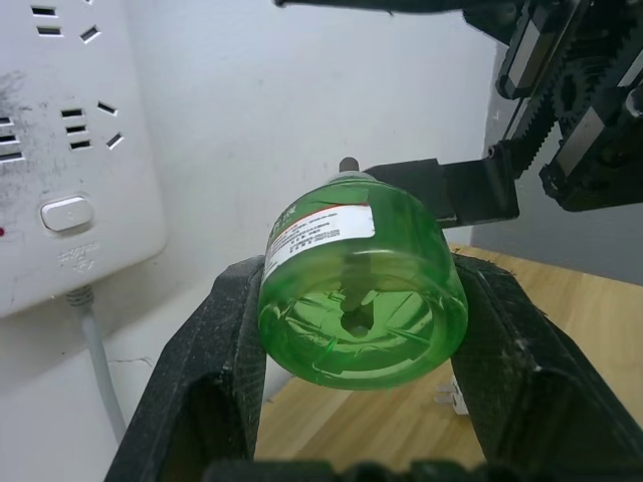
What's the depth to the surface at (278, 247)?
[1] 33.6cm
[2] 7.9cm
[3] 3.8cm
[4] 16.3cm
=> [2]
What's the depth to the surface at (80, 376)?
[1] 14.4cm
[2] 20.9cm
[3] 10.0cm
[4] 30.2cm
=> [2]
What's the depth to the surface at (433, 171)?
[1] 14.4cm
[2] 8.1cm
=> [1]
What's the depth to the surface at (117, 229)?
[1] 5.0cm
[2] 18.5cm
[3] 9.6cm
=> [2]
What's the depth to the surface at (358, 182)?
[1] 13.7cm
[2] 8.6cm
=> [2]
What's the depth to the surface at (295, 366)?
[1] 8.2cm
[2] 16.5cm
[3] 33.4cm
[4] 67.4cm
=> [1]
